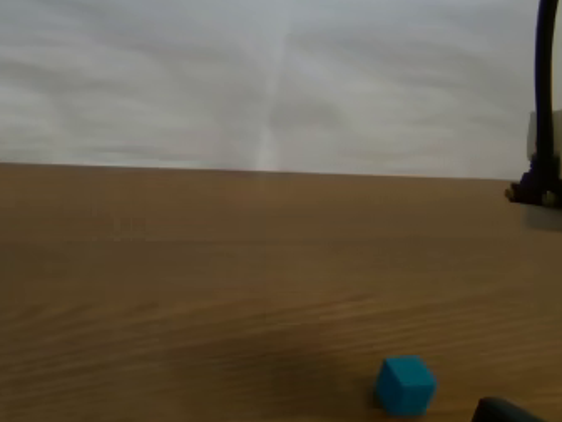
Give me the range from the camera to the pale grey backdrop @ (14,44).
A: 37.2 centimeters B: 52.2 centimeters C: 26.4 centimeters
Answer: B
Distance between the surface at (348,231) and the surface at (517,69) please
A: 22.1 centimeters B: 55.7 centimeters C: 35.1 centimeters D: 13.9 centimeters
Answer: C
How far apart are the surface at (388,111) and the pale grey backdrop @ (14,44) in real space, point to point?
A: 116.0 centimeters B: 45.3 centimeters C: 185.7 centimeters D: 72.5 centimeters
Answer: B
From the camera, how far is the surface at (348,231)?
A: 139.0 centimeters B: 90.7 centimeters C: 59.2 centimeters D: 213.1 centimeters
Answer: C
